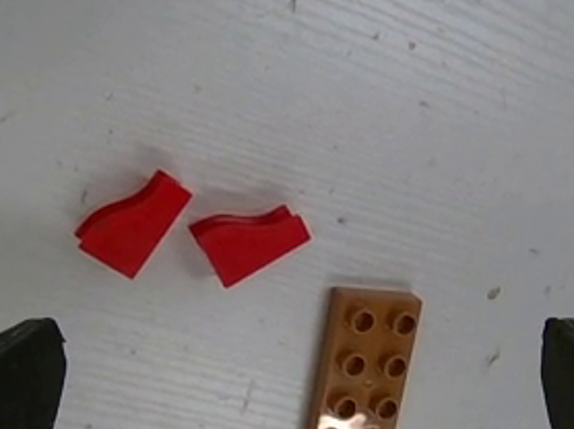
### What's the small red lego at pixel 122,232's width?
0.018 metres

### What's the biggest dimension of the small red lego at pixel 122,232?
0.032 metres

